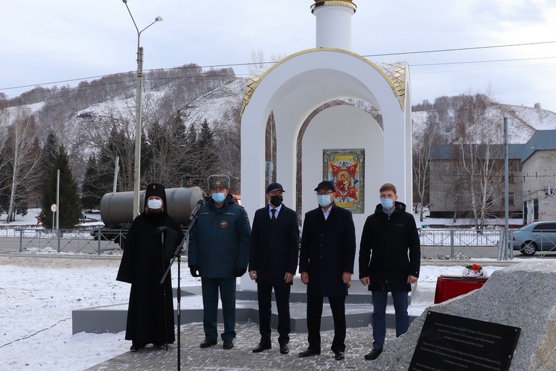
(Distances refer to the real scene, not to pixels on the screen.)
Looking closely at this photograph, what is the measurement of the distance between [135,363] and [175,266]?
9568mm

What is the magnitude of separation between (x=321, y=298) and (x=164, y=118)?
41.9 meters

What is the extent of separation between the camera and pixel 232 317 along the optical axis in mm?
6570

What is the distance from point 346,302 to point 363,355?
2.46m

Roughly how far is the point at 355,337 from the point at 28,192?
166 feet

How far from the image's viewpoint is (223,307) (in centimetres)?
651

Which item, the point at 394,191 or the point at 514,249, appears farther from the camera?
the point at 514,249

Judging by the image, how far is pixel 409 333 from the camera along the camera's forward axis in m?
4.59

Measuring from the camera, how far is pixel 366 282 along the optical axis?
5.83 m

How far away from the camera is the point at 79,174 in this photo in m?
66.1

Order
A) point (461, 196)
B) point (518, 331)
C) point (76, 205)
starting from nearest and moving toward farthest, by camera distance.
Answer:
1. point (518, 331)
2. point (76, 205)
3. point (461, 196)

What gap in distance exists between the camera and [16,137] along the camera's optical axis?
1806 inches

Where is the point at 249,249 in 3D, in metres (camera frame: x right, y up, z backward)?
(-0.31, -0.71, -6.50)

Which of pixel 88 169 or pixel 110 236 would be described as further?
pixel 88 169

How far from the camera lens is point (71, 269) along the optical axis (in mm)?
16357

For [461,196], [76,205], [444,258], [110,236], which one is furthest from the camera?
[461,196]

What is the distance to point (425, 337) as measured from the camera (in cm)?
442

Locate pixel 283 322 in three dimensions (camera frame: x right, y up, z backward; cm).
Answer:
(6, -148, -629)

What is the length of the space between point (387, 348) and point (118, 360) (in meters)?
2.93

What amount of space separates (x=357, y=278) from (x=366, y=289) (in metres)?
1.07

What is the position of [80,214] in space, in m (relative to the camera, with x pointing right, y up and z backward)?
(-13.41, -1.94, -39.64)

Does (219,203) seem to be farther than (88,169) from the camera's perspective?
No

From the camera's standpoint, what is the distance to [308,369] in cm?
555
